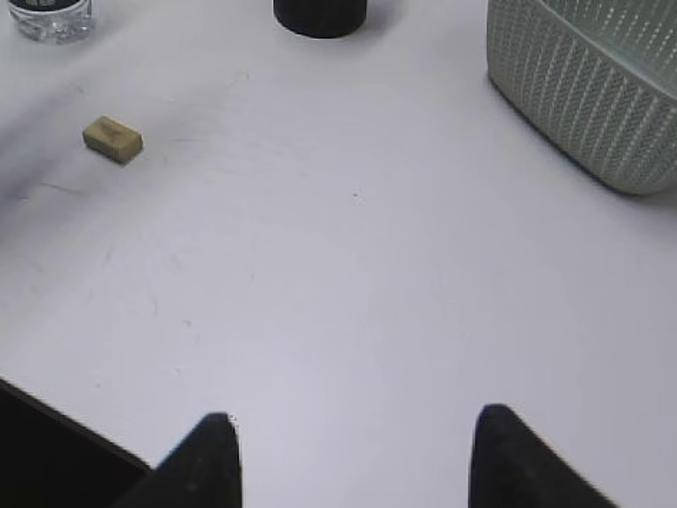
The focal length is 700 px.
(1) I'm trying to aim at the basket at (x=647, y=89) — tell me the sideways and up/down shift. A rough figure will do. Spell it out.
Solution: Eighteen centimetres right; two centimetres up.
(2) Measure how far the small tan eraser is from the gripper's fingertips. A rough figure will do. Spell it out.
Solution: Forty-one centimetres.
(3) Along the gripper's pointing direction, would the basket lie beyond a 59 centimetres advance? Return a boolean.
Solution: False
